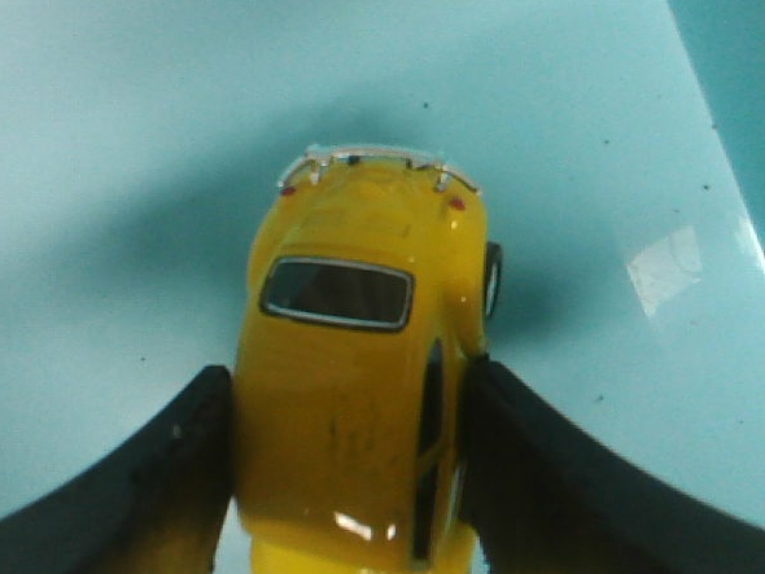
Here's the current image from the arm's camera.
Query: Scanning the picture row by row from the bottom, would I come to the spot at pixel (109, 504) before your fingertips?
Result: Yes.
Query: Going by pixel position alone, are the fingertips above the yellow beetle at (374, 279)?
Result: No.
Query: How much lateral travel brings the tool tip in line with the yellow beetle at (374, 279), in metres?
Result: Right by 0.004 meters.
